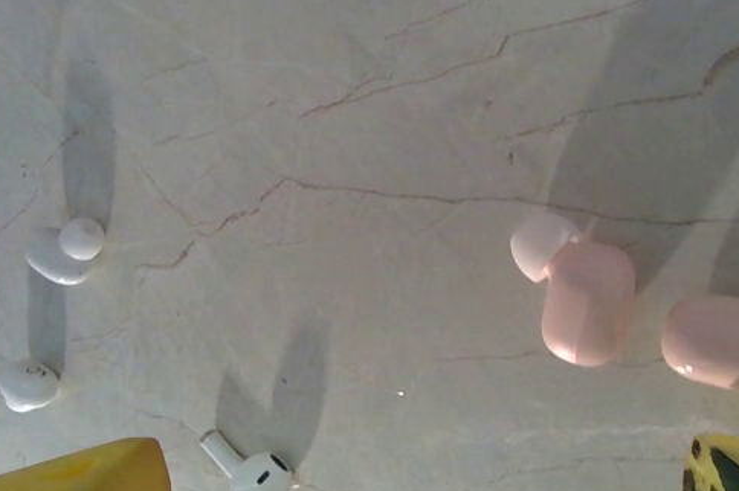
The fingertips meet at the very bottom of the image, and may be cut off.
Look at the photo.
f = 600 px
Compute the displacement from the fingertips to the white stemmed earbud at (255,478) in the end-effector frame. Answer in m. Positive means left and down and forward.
(0.044, 0.053, 0.046)

